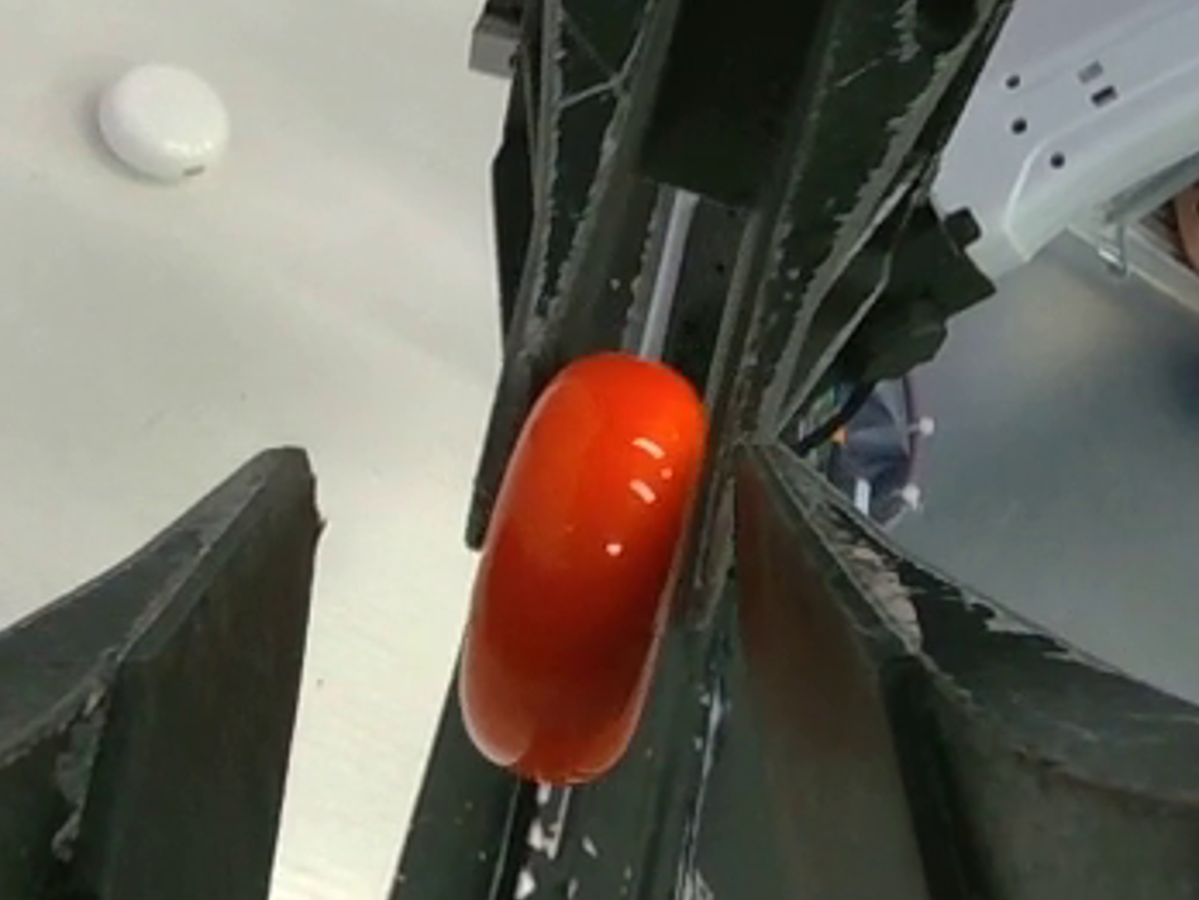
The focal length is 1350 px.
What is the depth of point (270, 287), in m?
0.514
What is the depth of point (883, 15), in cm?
16.1
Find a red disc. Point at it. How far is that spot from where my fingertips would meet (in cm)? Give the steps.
Where the fingertips would meet: at (516, 464), depth ≈ 14.9 cm
Red disc: at (604, 467), depth ≈ 13.7 cm
Forward = object depth - fingertip depth = 13.7 - 14.9 = -1.2 cm
Right of the fingertips ≈ 0.9 cm
Down from the fingertips ≈ -0.1 cm
Distance = √(forward² + right² + down²) = √((-1.2)² + 0.9² + (-0.1)²) = 1.5 cm
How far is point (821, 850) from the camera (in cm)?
9.6
